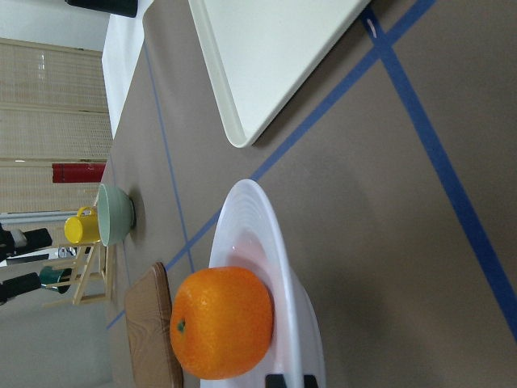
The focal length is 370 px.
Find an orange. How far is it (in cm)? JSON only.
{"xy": [221, 319], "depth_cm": 18.4}
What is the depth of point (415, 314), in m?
0.23
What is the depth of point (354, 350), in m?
0.27
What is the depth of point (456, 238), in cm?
20.4
